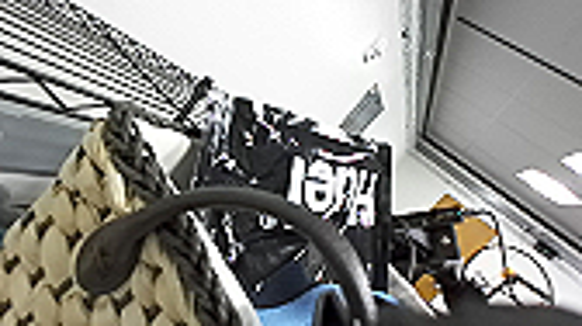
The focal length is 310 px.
<question>What's the depth to point 465,43 in cm?</question>
<answer>approx. 185 centimetres</answer>
<question>distance point 368,91 and point 334,116
Measure in cm.</question>
<answer>approx. 27 centimetres</answer>
<question>Along the viewing direction, how far away is point 334,116 in cm?</question>
<answer>approx. 164 centimetres</answer>
<question>Tell me the distance between point 465,43 and point 576,247. Measure in cm.</question>
<answer>approx. 248 centimetres</answer>
<question>Taking 380 centimetres as the threshold, is point 368,91 beyond it from the camera? (Y/N)</question>
<answer>N</answer>
<question>Are the camera and point 545,209 separated by more than 200 centimetres? (Y/N)</question>
<answer>Y</answer>
<question>Is point 455,91 or point 576,247 the nearer one?</question>
<answer>point 455,91</answer>
